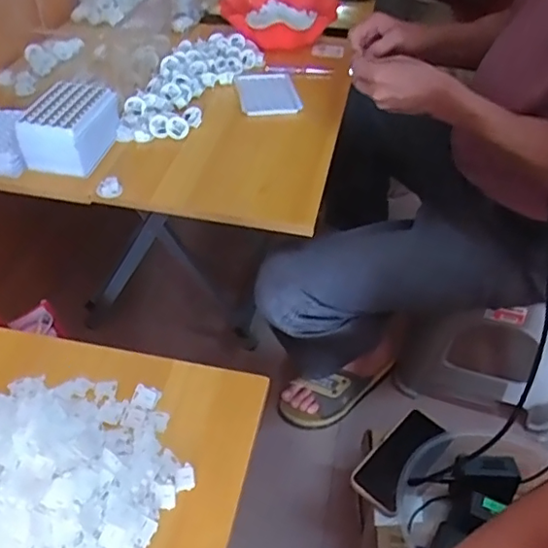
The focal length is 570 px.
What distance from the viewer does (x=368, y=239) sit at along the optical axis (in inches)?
31.04

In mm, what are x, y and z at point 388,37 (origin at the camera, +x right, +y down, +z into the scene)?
(170, -352, 856)

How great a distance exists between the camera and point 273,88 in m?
0.96

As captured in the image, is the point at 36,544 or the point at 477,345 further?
the point at 477,345

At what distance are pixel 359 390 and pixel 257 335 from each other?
9.26 inches

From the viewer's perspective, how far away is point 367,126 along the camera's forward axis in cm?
94.3

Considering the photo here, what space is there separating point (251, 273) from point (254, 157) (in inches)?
12.61

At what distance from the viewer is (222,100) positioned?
3.084 feet

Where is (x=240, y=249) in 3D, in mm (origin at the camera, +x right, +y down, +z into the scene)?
(-59, -44, 1011)

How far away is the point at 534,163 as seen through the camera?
0.70 meters

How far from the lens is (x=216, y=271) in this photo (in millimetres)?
1076

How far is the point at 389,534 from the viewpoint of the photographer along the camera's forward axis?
0.76 meters

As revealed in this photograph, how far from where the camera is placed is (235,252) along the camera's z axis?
40.24 inches

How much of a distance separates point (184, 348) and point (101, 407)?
0.74 meters

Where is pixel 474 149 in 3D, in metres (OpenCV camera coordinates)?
(0.274, -0.170, 0.784)

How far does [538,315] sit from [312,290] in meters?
0.41

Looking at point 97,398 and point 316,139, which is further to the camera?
point 316,139

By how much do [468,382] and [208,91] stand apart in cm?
70.8

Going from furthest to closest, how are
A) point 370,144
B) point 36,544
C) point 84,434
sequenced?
point 370,144
point 84,434
point 36,544

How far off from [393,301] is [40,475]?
508mm

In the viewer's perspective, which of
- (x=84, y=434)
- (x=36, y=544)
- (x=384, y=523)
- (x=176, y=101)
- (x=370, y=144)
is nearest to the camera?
(x=36, y=544)

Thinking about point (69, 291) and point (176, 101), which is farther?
point (69, 291)

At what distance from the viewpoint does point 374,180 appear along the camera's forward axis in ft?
3.73
